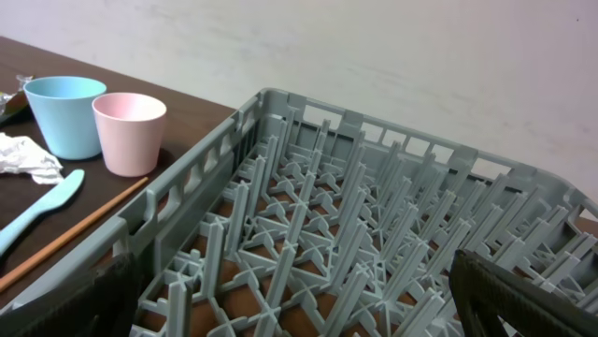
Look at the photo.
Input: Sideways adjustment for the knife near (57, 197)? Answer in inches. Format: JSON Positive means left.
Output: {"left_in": 9.6}
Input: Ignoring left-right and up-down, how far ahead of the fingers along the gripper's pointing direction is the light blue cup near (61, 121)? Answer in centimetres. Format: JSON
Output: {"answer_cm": 24.7}
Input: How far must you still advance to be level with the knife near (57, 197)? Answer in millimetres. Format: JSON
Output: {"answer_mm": 192}
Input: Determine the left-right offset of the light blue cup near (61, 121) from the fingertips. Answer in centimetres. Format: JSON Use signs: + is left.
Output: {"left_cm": 26.0}
